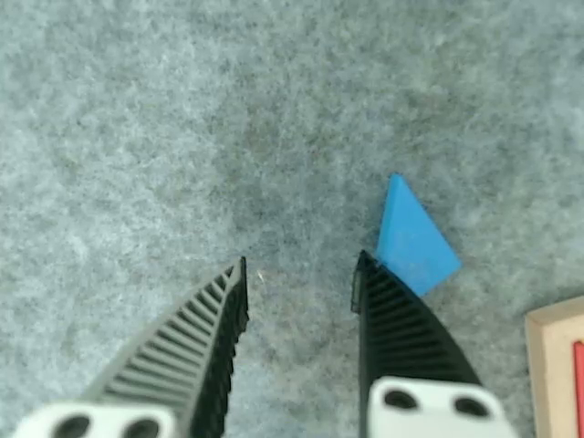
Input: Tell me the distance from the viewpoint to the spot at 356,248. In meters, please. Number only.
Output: 0.129
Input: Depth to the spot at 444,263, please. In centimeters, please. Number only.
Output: 12.2
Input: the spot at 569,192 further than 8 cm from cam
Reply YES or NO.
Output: YES.
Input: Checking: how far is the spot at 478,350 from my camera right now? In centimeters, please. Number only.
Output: 14.2
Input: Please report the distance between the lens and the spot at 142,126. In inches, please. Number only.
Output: 4.5
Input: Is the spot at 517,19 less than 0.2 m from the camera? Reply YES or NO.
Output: YES.
